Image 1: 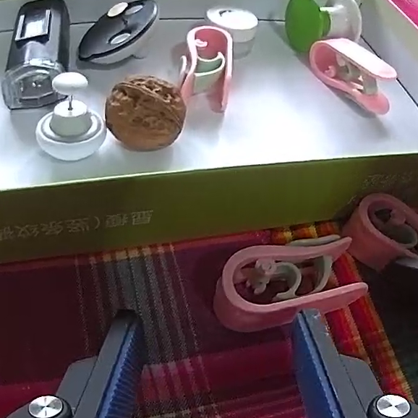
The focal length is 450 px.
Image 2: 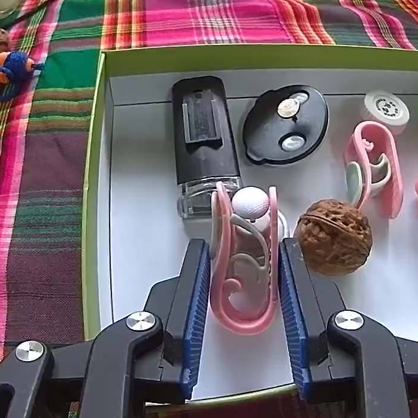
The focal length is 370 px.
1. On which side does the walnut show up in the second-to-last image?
left
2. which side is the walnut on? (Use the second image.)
right
